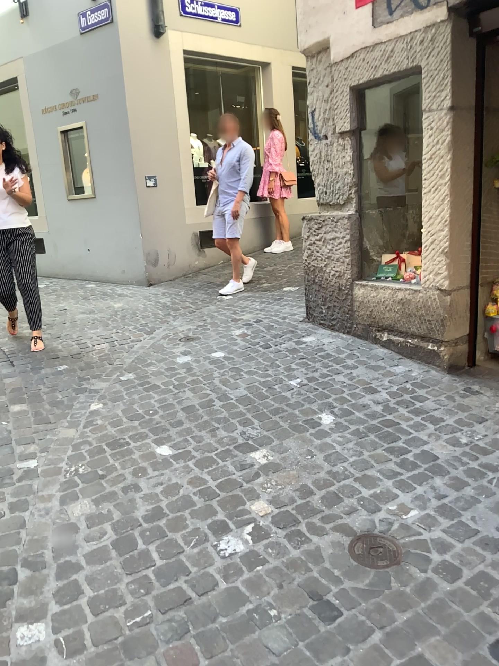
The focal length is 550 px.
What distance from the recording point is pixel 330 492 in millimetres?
2252

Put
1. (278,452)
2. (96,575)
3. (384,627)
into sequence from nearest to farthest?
(384,627)
(96,575)
(278,452)

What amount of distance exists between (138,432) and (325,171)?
2.26m

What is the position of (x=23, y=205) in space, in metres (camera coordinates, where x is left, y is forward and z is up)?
(1.73, 4.22, 0.96)

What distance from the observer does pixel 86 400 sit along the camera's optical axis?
3252mm

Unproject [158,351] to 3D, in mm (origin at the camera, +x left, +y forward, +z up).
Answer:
(670, 4031, -147)

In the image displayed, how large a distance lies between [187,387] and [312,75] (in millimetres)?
2279

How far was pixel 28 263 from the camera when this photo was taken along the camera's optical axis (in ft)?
14.1

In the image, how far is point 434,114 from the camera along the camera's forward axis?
309 centimetres

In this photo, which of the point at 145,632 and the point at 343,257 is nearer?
the point at 145,632

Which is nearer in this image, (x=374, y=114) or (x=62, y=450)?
(x=62, y=450)

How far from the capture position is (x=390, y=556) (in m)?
1.87

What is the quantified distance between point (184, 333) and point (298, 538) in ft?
8.56

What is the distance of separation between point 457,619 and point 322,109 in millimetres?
3177

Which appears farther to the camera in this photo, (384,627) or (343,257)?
(343,257)

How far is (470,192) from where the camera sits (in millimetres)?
3139

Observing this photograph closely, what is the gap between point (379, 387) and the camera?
315 centimetres

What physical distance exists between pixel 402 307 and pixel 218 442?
5.22 ft

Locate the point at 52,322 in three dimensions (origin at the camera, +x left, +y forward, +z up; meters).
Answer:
(1.79, 4.99, 0.08)

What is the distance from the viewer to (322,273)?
4.07 m

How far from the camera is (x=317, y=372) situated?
3406 millimetres

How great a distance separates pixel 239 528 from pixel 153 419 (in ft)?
3.45

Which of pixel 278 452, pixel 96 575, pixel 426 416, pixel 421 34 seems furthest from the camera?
pixel 421 34
